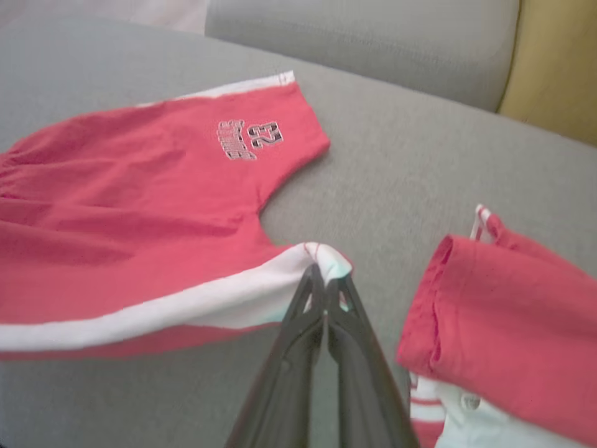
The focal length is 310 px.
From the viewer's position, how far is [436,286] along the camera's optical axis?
22.5 cm

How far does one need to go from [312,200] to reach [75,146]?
8.86 inches

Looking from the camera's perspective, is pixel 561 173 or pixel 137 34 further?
pixel 137 34

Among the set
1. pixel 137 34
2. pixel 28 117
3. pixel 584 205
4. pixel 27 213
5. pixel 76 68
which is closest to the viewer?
pixel 27 213

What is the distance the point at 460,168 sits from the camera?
309 millimetres

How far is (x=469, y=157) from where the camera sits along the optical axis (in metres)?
0.320

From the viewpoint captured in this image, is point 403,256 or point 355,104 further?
point 355,104

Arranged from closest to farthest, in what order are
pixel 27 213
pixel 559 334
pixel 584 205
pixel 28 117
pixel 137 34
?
pixel 559 334
pixel 27 213
pixel 584 205
pixel 28 117
pixel 137 34

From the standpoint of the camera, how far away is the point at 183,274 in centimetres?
23.0

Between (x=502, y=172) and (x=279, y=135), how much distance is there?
0.236 meters

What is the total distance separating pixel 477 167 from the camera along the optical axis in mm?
311

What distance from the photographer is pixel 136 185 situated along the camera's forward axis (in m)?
0.289

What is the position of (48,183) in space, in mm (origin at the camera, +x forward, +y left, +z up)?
(274, 211, 34)

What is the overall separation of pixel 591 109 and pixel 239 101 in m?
0.447

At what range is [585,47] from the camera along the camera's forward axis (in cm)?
34.0

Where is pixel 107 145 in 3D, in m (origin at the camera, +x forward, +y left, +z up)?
(0.309, 0.181, 0.074)

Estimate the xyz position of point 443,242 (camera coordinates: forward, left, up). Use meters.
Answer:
(0.225, -0.111, -0.014)

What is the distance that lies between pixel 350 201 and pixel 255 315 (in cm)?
17.1

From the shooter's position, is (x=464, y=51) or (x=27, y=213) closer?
(x=27, y=213)

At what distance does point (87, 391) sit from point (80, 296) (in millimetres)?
77

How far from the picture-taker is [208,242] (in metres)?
0.255

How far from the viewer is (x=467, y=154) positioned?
0.322 meters

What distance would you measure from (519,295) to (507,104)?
1.425ft
